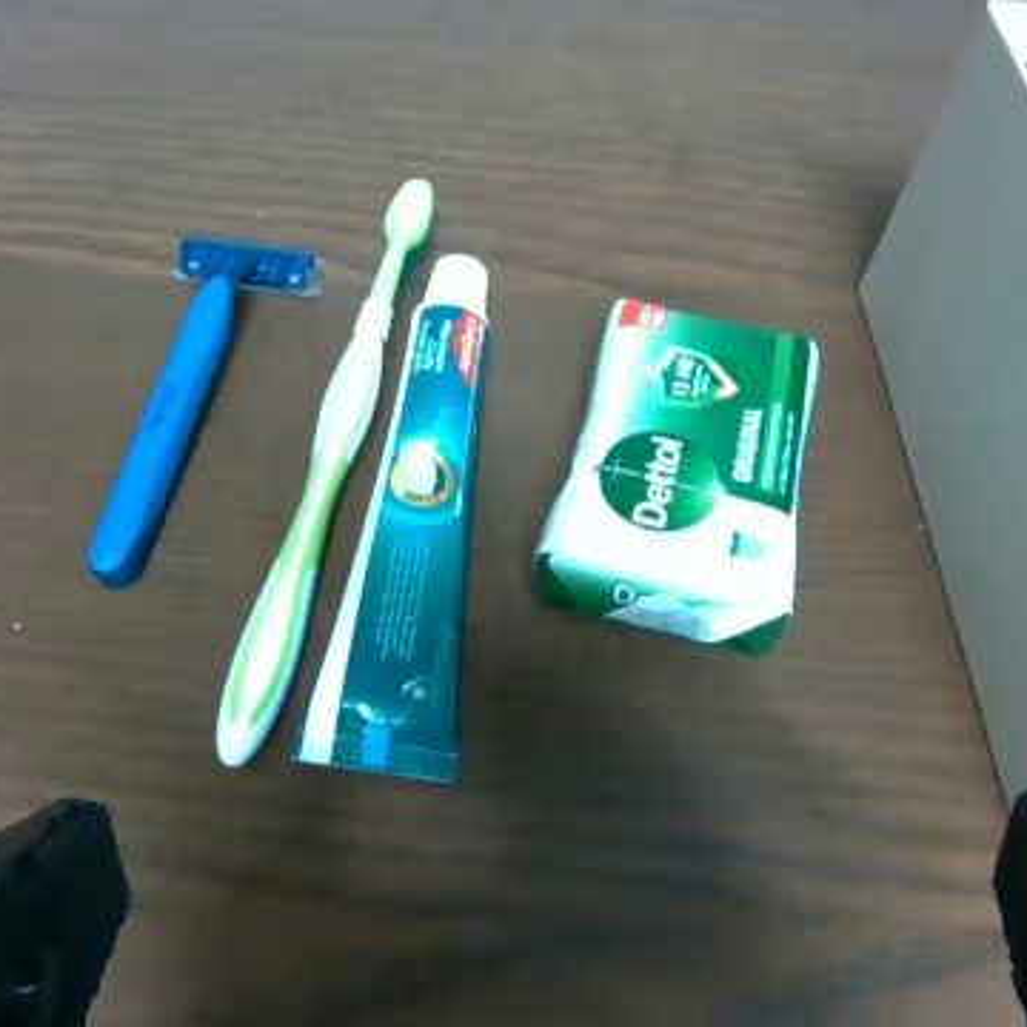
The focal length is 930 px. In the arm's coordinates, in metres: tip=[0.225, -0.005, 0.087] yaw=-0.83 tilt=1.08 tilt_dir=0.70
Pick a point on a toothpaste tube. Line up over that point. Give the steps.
Toothpaste tube: at (380, 703)
Going straight down, the gripper lands at: (493, 995)
Gap right in the image ≈ -0.026 m
Gap up in the image ≈ 0.055 m
Image right, in the arm's axes = (cos(yaw), sin(yaw)) = (cos(-0.83), sin(-0.83)) = (0.675, -0.738)
Image up, in the arm's axes = (-sin(yaw), cos(yaw)) = (0.738, 0.675)
Move = gap right * image right + gap up * image up = -0.026 * (0.675, -0.738) + 0.055 * (0.738, 0.675) = (0.023, 0.056) m
New position = tip + move = (0.225, -0.005) + (0.023, 0.056) = (0.248, 0.051) m
Length of the move = sqrt(0.023^2 + 0.056^2) = 0.061 m
Already lined up (within 0.02 m)? 0.061 >= 0.02, so no
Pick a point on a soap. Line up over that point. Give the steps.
Soap: at (666, 546)
Going straight down, the gripper lands at: (493, 995)
Gap right in the image ≈ 0.034 m
Gap up in the image ≈ 0.084 m
Image right, in the arm's axes = (cos(yaw), sin(yaw)) = (cos(-0.83), sin(-0.83)) = (0.675, -0.738)
Image up, in the arm's axes = (-sin(yaw), cos(yaw)) = (0.738, 0.675)
Move = gap right * image right + gap up * image up = 0.034 * (0.675, -0.738) + 0.084 * (0.738, 0.675) = (0.085, 0.032) m
New position = tip + move = (0.225, -0.005) + (0.085, 0.032) = (0.310, 0.027) m
Length of the move = sqrt(0.085^2 + 0.032^2) = 0.091 m
Already lined up (within 0.02 m)? 0.091 >= 0.02, so no
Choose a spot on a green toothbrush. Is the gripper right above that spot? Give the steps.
Green toothbrush: at (266, 654)
Going straight down, the gripper lands at: (493, 995)
Gap right in the image ≈ -0.052 m
Gap up in the image ≈ 0.066 m
Image right, in the arm's axes = (cos(yaw), sin(yaw)) = (cos(-0.83), sin(-0.83)) = (0.675, -0.738)
Image up, in the arm's axes = (-sin(yaw), cos(yaw)) = (0.738, 0.675)
Move = gap right * image right + gap up * image up = -0.052 * (0.675, -0.738) + 0.066 * (0.738, 0.675) = (0.014, 0.083) m
New position = tip + move = (0.225, -0.005) + (0.014, 0.083) = (0.239, 0.078) m
Length of the move = sqrt(0.014^2 + 0.083^2) = 0.084 m
Lined up (within 0.02 m)? 0.084 >= 0.02, so no
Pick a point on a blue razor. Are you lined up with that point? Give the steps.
Blue razor: at (229, 266)
Going straight down, the gripper lands at: (493, 995)
Gap right in the image ≈ -0.084 m
Gap up in the image ≈ 0.191 m
Image right, in the arm's axes = (cos(yaw), sin(yaw)) = (cos(-0.83), sin(-0.83)) = (0.675, -0.738)
Image up, in the arm's axes = (-sin(yaw), cos(yaw)) = (0.738, 0.675)
Move = gap right * image right + gap up * image up = -0.084 * (0.675, -0.738) + 0.191 * (0.738, 0.675) = (0.084, 0.191) m
New position = tip + move = (0.225, -0.005) + (0.084, 0.191) = (0.309, 0.186) m
Length of the move = sqrt(0.084^2 + 0.191^2) = 0.209 m
Lined up (within 0.02 m)? 0.209 >= 0.02, so no
